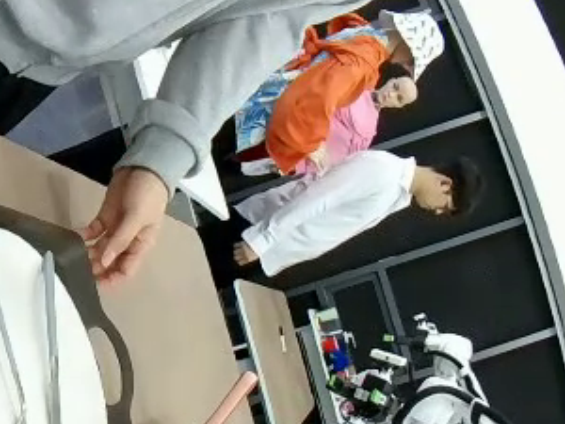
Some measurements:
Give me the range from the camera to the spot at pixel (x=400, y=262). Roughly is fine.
That's 4.7 m.
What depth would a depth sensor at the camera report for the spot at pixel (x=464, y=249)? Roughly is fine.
Approximately 4.7 m.
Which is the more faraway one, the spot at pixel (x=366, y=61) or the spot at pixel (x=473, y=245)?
the spot at pixel (x=473, y=245)
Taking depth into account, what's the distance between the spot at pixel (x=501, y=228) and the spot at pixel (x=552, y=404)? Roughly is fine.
Straight line: 1.3 m.
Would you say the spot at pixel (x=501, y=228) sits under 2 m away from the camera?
No
